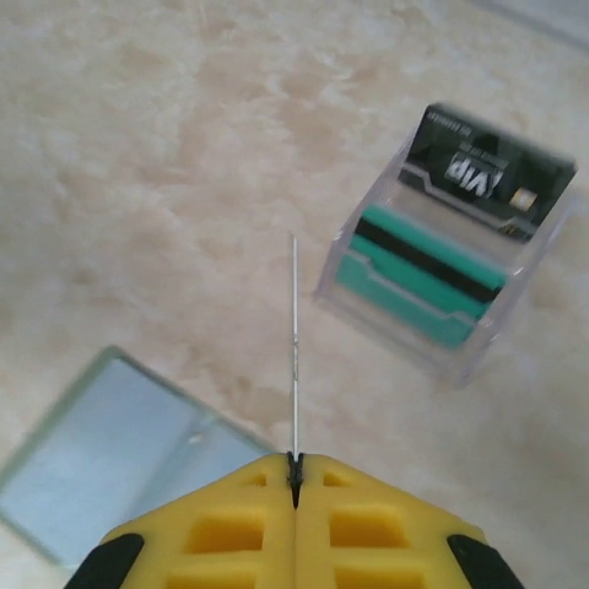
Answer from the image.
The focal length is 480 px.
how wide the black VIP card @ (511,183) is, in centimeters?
5.0 centimeters.
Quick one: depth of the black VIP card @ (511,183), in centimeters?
28.0 centimeters.
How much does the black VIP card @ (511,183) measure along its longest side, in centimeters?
9.0 centimeters.
